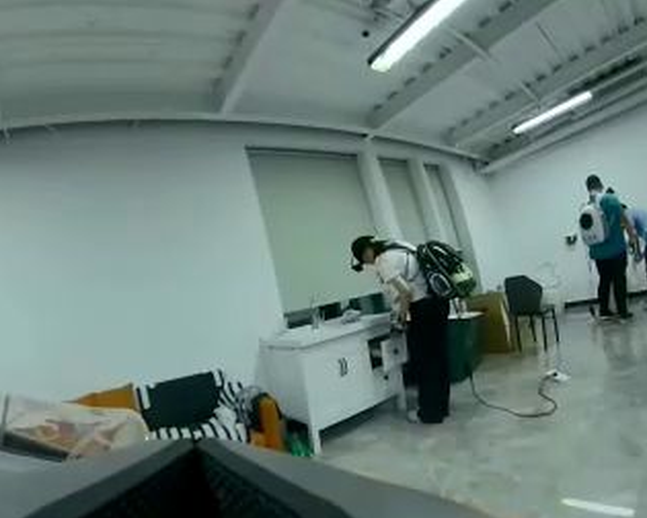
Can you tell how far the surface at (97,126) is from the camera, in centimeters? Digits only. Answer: 185
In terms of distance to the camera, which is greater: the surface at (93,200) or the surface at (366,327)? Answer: surface at (366,327)
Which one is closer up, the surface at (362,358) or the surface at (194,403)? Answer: surface at (194,403)
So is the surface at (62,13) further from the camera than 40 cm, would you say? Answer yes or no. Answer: yes
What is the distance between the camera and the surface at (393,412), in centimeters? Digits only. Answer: 240
